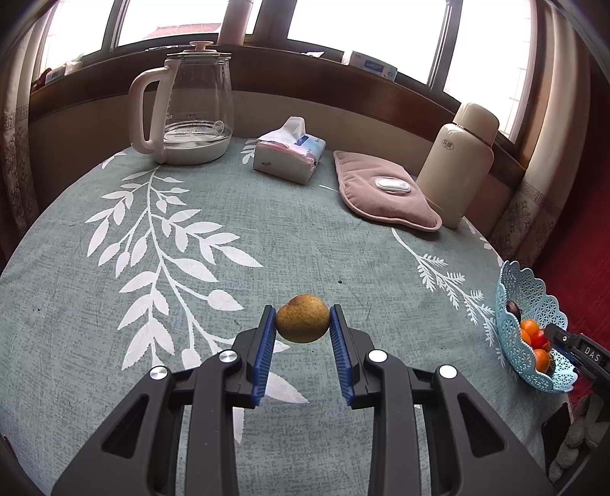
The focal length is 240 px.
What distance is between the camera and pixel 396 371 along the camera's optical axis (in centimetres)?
6.7

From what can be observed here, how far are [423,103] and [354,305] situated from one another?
1.952 feet

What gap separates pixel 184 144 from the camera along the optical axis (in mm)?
311

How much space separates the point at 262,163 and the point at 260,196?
0.092 m

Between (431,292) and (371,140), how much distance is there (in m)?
0.462

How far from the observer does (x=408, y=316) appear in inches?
8.08

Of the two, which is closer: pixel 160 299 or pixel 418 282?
pixel 160 299

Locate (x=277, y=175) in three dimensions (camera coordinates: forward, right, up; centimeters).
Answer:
(35.2, -3.9, 11.9)

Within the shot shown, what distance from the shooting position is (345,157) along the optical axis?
0.433 metres

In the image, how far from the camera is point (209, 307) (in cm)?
16.6

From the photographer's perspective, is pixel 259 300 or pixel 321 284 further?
pixel 321 284

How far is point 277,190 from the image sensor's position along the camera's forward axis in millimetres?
310

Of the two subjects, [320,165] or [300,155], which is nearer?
[300,155]

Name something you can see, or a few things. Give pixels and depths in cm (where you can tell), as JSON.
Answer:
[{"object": "blue lattice basket", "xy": [513, 355]}, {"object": "tablecloth", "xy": [153, 236], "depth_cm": 19.8}, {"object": "small brown-yellow fruit", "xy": [302, 319], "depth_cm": 10.8}]

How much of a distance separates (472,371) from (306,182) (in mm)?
334

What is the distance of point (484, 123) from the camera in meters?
0.274

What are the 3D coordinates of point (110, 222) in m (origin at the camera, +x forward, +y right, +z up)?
(0.190, -0.208, 0.032)

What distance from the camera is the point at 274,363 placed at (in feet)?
0.485
